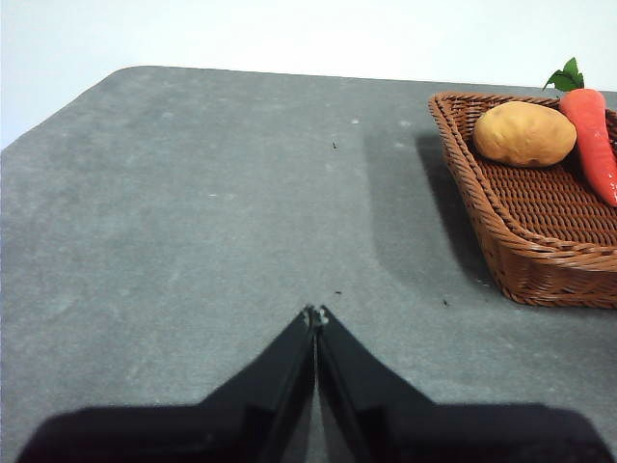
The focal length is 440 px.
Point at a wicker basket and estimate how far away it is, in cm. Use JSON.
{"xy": [523, 209], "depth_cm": 37.8}
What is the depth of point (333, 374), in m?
0.091
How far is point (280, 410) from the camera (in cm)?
7.6
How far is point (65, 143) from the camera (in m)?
0.455
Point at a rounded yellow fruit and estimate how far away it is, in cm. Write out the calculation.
Position in the image: (519, 134)
Edges: (518, 166), (531, 103)
Apparent size = √((531 − 518)² + (166 − 103)²) = 64 px
True size ≈ 6.1 cm
Distance = focal length × true size ÷ apparent size = 440 × 6.1 ÷ 64 = 41.9 cm
